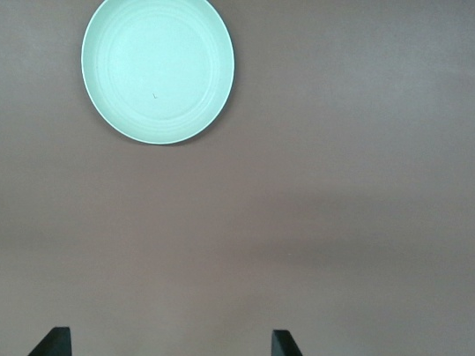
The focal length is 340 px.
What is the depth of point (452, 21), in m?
0.51
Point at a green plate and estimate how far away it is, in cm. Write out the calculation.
Location: (158, 56)
Opposite edges: (83, 72), (233, 72)
Size in the image = 233 - 83 = 150 px
Actual size ~ 22.6 cm
Distance = focal length * actual size / size in the image = 340 * 22.6 / 150 = 51.2 cm
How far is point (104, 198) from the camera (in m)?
0.59
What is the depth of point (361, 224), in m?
0.60
